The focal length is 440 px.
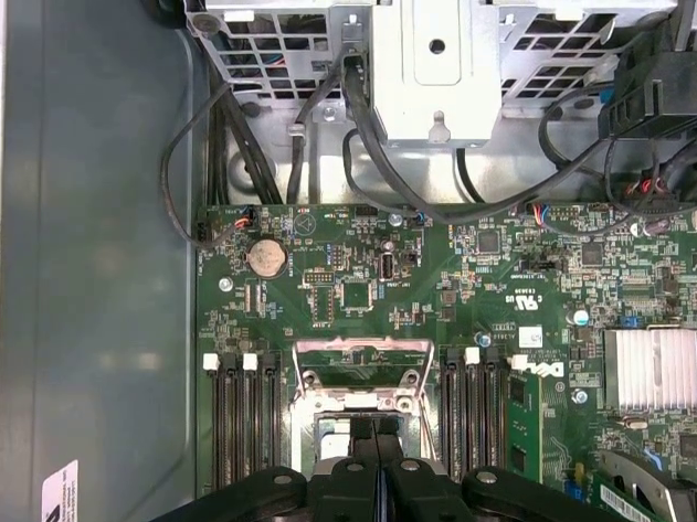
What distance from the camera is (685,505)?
0.560 ft

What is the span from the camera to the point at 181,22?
8.03 inches

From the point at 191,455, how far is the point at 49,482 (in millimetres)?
115

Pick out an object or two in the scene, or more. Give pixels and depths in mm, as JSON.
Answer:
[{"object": "socket", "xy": [360, 405], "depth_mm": 228}]

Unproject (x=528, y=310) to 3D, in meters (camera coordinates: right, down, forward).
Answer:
(0.100, 0.028, 0.242)

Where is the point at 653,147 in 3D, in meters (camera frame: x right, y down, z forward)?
(0.163, -0.061, 0.232)

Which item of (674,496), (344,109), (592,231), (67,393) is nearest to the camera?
(67,393)

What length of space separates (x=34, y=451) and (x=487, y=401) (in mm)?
201

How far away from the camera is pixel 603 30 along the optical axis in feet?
0.606

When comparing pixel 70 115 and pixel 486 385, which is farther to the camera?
pixel 486 385

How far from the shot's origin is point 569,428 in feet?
0.782

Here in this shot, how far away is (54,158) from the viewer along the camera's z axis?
126 mm

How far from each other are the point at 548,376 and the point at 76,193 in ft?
0.779

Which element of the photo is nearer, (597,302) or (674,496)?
(674,496)

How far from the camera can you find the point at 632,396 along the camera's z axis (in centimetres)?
22.9

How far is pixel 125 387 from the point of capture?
6.65 inches

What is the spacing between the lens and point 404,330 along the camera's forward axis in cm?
24.2

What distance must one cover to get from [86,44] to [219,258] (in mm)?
123
